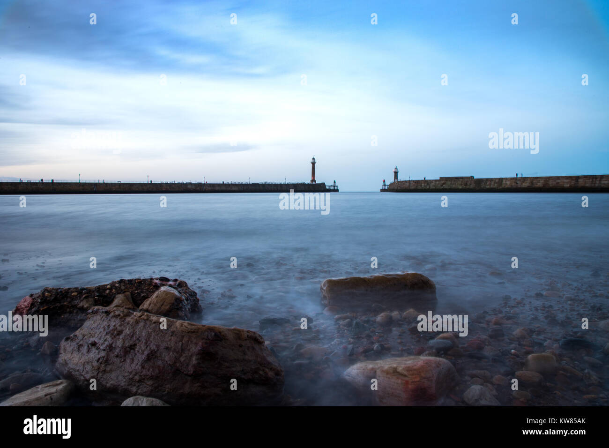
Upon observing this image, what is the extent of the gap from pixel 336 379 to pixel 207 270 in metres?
4.79

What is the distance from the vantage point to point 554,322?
164 inches

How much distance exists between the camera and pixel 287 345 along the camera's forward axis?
3.64 meters

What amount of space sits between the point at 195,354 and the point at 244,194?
78.4m

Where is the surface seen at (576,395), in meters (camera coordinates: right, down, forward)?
(2.17, 1.36, 2.71)

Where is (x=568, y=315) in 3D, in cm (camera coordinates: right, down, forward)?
(343, 118, 441)

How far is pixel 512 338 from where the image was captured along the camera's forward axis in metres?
3.72

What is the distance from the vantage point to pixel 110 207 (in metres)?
28.3

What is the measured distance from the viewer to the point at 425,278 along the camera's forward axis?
5266 millimetres

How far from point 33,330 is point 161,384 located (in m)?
2.40

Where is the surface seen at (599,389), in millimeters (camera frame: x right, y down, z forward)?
(2408, 1346, 2771)

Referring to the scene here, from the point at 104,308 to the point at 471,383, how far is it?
331 centimetres

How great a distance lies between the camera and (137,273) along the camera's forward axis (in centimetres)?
695

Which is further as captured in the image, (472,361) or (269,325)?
(269,325)

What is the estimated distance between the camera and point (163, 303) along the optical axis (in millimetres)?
3988

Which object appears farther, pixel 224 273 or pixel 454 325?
pixel 224 273

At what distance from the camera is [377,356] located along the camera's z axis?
334cm

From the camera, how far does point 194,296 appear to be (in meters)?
4.64

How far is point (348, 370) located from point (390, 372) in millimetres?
458

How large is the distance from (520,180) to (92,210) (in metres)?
65.6
